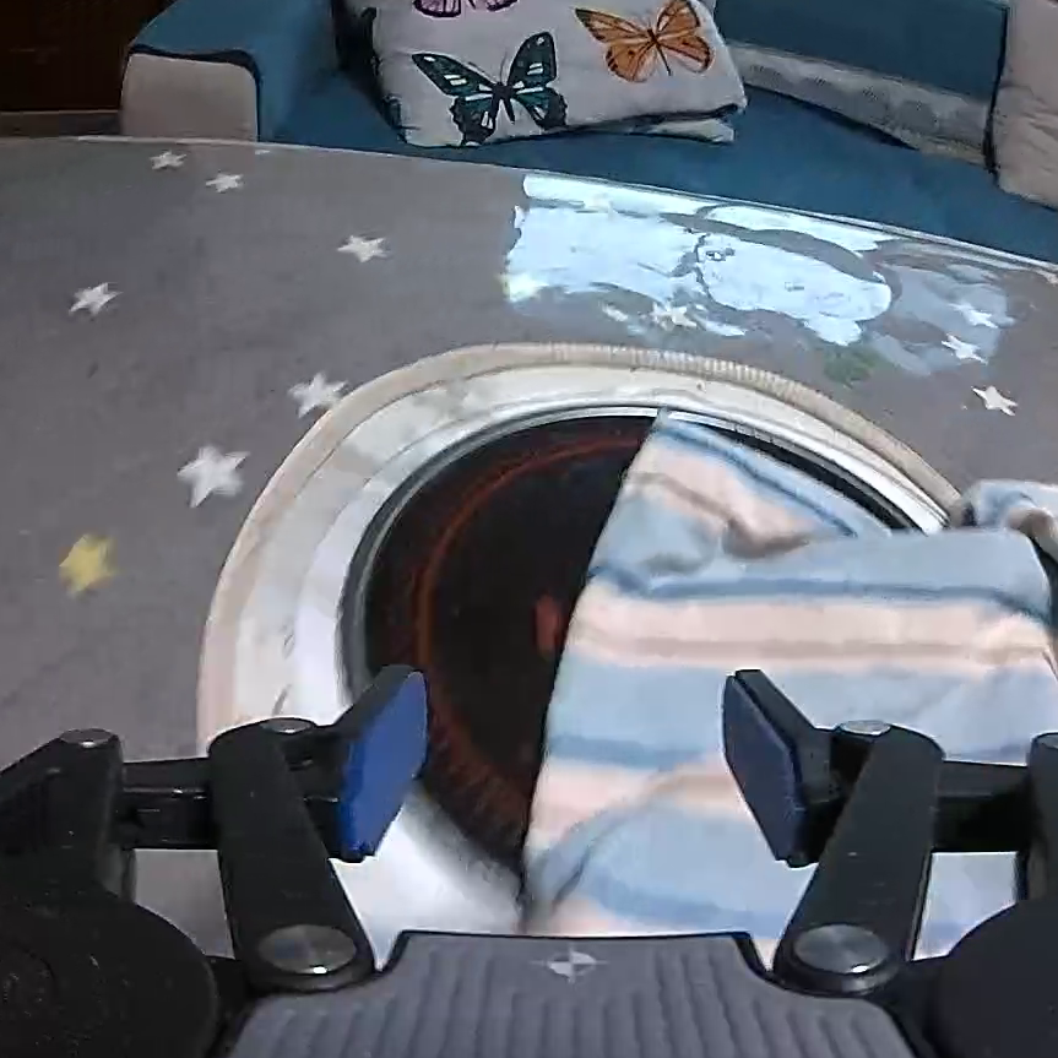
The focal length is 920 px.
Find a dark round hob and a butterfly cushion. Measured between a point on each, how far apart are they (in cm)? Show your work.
Dark round hob: at (462, 587), depth ≈ 30.8 cm
Butterfly cushion: at (538, 11), depth ≈ 133.5 cm
Gap across the image ≈ 76.8 cm
Depth gap = 133.5 - 30.8 = 102.7 cm
Distance = √(gap across the image² + depth gap²) = √(76.8² + 102.7²) = 128.2 cm
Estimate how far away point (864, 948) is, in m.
0.061
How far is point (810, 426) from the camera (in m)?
0.408
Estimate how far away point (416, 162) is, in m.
0.538
